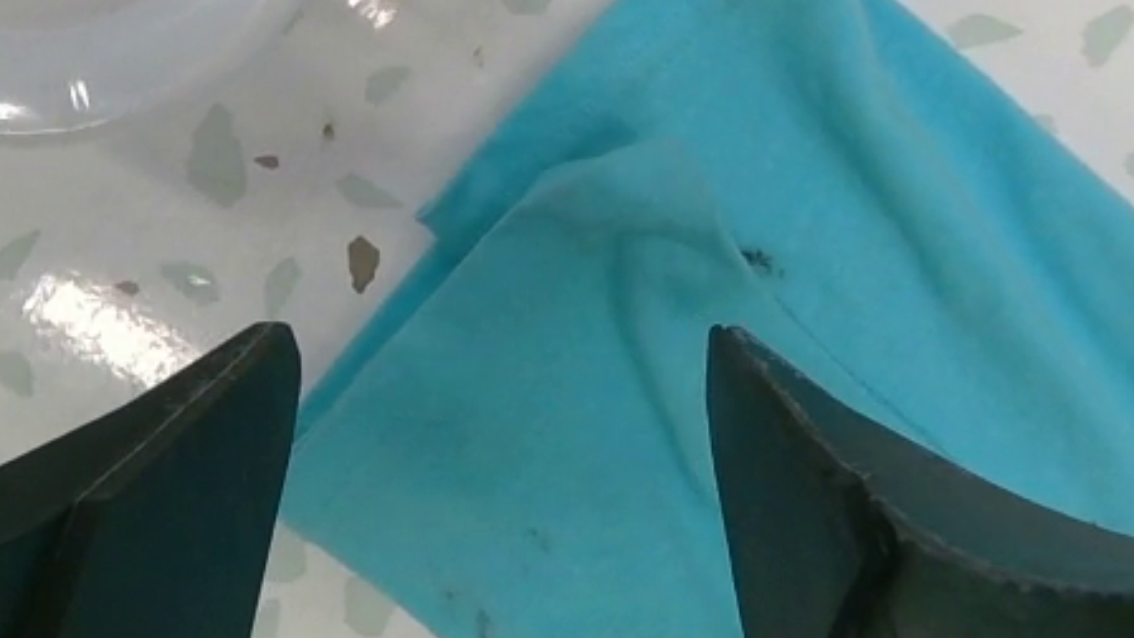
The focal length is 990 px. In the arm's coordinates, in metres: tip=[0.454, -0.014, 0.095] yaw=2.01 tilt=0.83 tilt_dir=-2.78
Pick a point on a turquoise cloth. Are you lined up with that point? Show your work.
Turquoise cloth: at (765, 153)
Going straight down, the gripper lands at: (483, 289)
Error right in the image ~ 0.065 m
Error up in the image ~ 0.031 m
Image right, in the arm's axes = (cos(yaw), sin(yaw)) = (cos(2.01), sin(2.01)) = (-0.425, 0.905)
Image up, in the arm's axes = (-sin(yaw), cos(yaw)) = (-0.905, -0.425)
Move = error right * image right + error up * image up = 0.065 * (-0.425, 0.905) + 0.031 * (-0.905, -0.425) = (-0.056, 0.046) m
Goal = tip + move = (0.454, -0.014) + (-0.056, 0.046) = (0.398, 0.032) m
Length of the move = sqrt((-0.056)**2 + 0.046**2) = 0.072 m
Lined up (within 0.02 m)? 0.072 >= 0.02, so no
